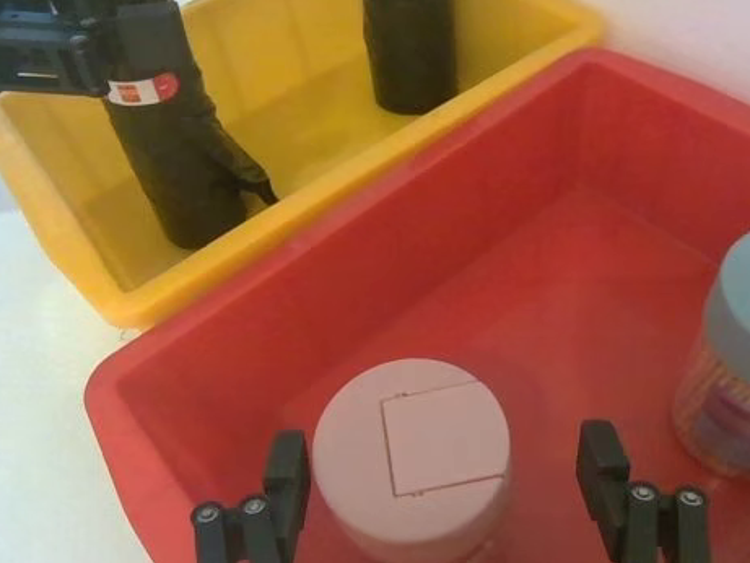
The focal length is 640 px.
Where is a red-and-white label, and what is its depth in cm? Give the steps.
Location: (152, 90)
Opposite edges: (107, 96), (180, 85)
Apparent span = sqrt((180 - 107)**2 + (96 - 85)**2) = 74 px
True span ~ 2.7 cm
Distance = focal length * true span / apparent span = 640 * 2.7 / 74 = 23.4 cm
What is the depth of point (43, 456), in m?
0.266
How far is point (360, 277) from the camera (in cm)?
24.7
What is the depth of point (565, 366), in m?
0.257
